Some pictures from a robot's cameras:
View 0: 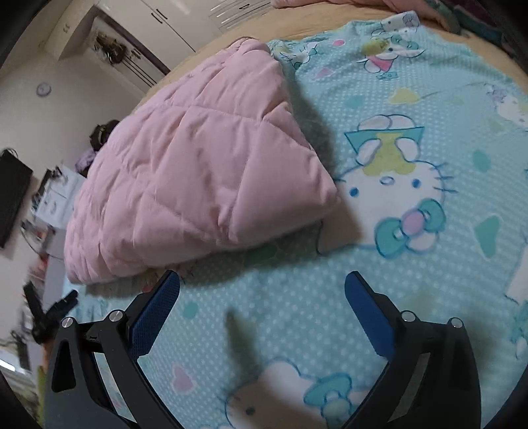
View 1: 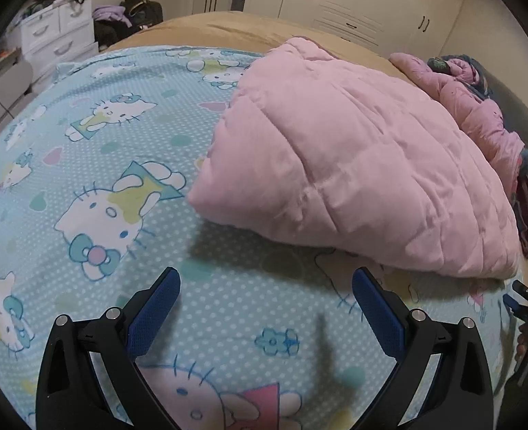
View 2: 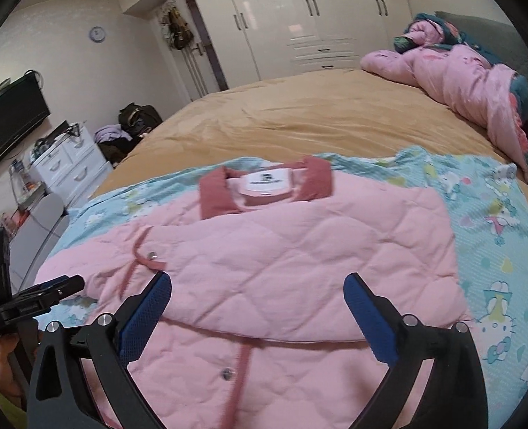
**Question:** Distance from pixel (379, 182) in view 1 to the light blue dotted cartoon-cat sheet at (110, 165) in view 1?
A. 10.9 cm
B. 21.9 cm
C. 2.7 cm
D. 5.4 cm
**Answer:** B. 21.9 cm

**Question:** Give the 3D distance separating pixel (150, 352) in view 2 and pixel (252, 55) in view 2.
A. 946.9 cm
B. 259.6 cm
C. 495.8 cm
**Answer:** B. 259.6 cm

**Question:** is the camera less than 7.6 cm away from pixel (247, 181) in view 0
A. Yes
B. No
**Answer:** B. No

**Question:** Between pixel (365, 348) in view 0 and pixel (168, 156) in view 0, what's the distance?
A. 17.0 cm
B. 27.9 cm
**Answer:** A. 17.0 cm

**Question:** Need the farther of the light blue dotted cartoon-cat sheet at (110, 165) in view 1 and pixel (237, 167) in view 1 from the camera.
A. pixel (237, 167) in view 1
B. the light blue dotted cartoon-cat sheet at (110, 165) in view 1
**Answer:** B. the light blue dotted cartoon-cat sheet at (110, 165) in view 1

